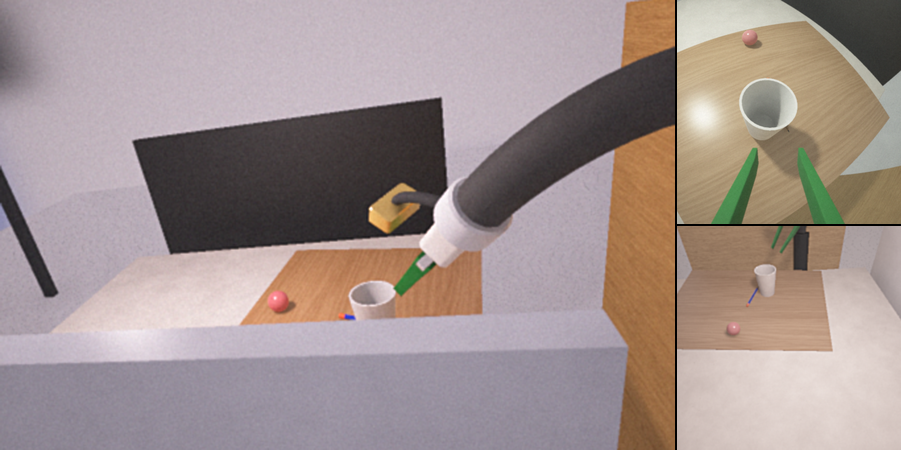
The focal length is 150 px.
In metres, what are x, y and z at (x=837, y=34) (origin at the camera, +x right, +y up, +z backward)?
(0.235, 0.360, -0.598)

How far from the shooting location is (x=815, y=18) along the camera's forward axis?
0.626m

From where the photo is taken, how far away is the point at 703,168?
19.8 cm

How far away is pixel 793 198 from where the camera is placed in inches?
8.60

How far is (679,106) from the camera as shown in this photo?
22.6 cm

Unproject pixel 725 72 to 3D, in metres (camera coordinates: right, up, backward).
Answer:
(-0.135, 0.086, -0.285)

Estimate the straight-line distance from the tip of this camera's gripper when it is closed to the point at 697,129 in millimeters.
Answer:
185

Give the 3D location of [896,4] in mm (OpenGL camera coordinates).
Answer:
(397, 381, -325)

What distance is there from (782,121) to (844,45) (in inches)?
22.66

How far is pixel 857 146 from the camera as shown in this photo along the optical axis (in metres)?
0.295

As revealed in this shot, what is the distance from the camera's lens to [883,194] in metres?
0.455

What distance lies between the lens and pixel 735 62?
302mm

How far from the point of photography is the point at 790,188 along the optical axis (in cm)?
22.4

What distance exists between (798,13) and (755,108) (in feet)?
1.521

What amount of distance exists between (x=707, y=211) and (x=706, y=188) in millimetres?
41

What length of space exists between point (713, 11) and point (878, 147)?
186.4cm

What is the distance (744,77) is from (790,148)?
0.172 m

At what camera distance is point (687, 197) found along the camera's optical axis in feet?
0.553

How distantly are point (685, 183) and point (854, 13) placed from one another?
75.3cm
